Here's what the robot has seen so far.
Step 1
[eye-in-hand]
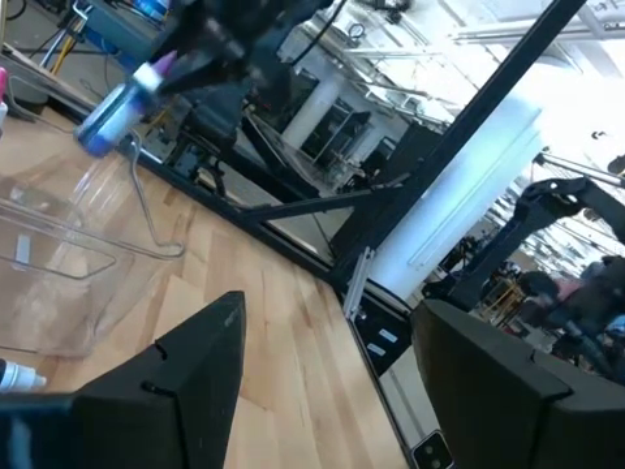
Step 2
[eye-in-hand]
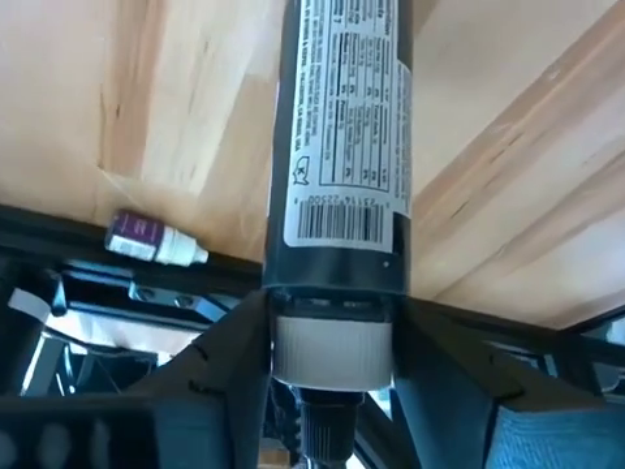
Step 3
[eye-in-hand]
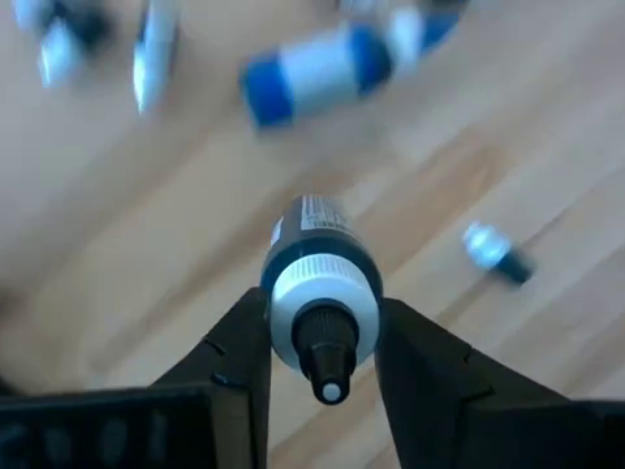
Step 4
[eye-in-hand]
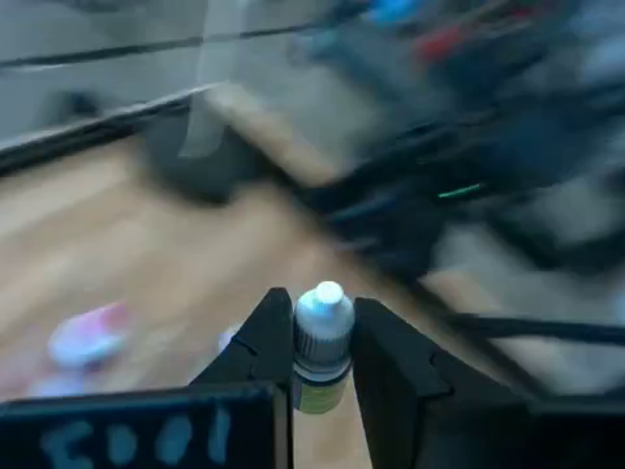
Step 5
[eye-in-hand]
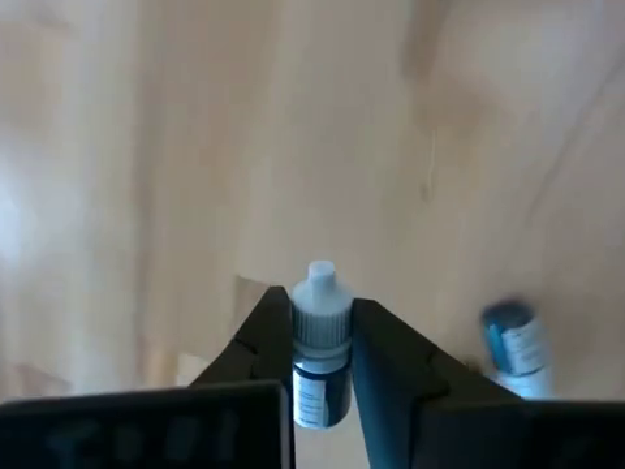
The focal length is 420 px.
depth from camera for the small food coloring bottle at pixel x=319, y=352 7 cm
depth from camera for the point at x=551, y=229 16 cm
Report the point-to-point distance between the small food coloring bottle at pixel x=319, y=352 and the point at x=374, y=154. 10 cm
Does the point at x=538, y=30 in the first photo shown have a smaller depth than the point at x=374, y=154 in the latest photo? no
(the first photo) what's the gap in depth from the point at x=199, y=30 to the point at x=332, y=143 352 cm
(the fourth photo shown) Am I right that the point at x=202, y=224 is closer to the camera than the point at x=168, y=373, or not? no
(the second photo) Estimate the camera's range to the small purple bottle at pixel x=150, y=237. 19 cm
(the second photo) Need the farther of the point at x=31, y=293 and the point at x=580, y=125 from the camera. the point at x=31, y=293
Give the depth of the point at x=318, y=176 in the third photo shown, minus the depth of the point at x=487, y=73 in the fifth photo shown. 11 cm
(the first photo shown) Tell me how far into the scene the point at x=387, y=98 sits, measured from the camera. 428 cm
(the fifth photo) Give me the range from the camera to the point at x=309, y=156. 16 cm
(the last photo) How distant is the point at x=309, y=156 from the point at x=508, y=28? 8 cm
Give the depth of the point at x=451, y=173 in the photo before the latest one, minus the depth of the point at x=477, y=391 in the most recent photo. 34 cm
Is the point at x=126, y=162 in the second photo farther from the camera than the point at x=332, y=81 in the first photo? no
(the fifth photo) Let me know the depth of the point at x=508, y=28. 14 cm
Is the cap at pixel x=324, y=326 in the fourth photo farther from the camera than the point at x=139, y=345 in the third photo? no
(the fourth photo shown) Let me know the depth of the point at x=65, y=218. 40 cm
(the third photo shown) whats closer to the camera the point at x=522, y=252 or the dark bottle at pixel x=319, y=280 the dark bottle at pixel x=319, y=280
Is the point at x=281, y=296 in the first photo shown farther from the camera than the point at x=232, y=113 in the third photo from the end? yes
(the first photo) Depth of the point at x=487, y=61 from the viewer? 423 cm
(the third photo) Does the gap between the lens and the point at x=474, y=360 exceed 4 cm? yes
